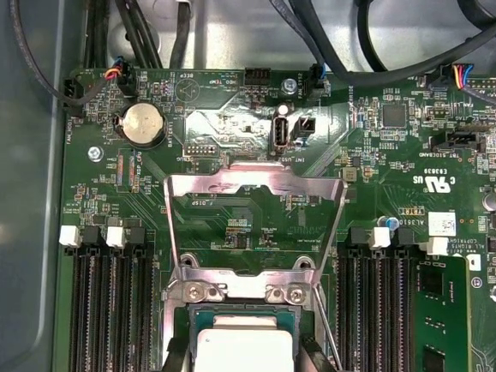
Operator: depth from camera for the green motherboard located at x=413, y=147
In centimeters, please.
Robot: Close to 16.5 centimeters.
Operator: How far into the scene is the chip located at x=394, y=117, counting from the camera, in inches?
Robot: Close to 6.5 inches.
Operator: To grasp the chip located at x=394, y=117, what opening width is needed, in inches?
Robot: roughly 0.4 inches
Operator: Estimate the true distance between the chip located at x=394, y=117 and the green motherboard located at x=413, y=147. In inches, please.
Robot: Straight line: 0.7 inches.
